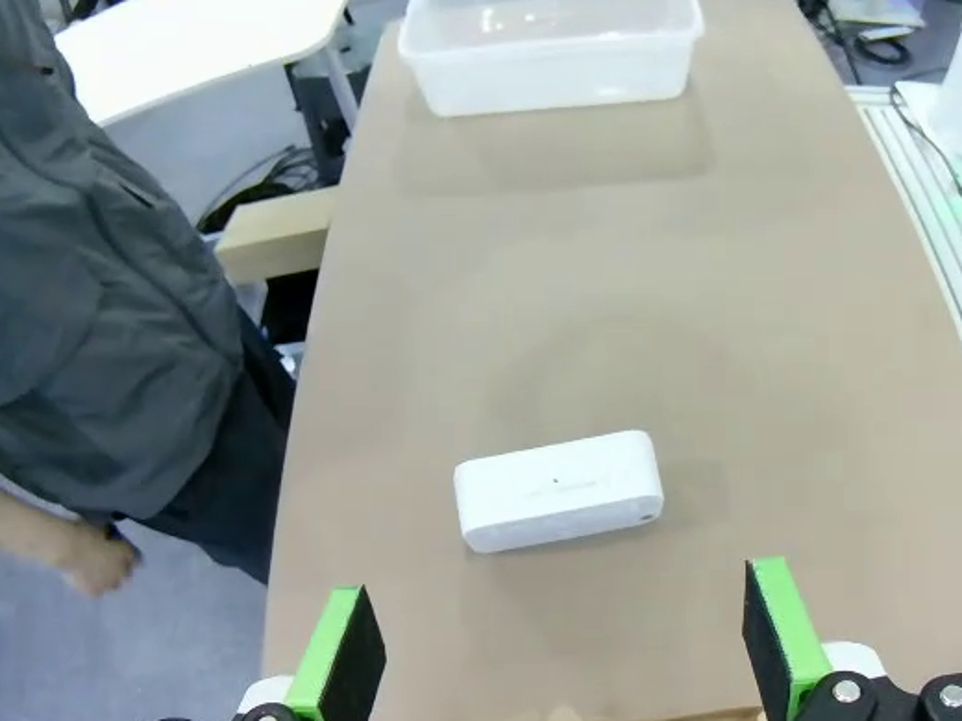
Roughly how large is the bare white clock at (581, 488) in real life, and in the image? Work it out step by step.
Real size ≈ 13.1 cm
Opposite edges: (457, 512), (657, 474)
Size in the image = sqrt((657 - 457)^2 + (512 - 474)^2) = 204 px
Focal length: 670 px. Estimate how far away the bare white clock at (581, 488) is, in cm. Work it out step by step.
Depth = focal length * real size / size in the image = 670 * 13.1 / 204 = 43.0 cm
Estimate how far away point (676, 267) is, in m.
0.592
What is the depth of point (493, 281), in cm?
60.2
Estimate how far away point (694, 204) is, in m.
0.628
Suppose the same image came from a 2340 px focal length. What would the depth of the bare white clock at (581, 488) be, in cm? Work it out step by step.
Depth = focal length * real size / size in the image = 2340 * 13.1 / 204 = 150.3 cm
